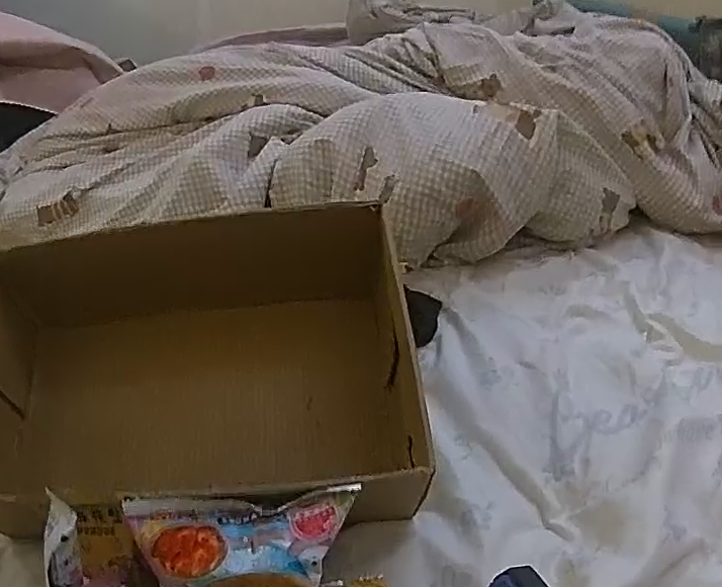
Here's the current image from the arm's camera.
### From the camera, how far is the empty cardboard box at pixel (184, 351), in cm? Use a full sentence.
Measured from the camera, the empty cardboard box at pixel (184, 351) is 44.8 cm away.

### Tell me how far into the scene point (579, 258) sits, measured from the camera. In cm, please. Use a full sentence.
From where the picture was taken, point (579, 258) is about 64.2 cm away.

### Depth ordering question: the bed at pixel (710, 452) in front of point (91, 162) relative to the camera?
Yep.

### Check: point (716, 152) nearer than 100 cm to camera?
Yep.

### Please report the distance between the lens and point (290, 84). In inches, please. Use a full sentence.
In camera coordinates, point (290, 84) has a depth of 30.2 in.

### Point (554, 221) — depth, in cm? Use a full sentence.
The distance between the lens and point (554, 221) is 63.6 cm.

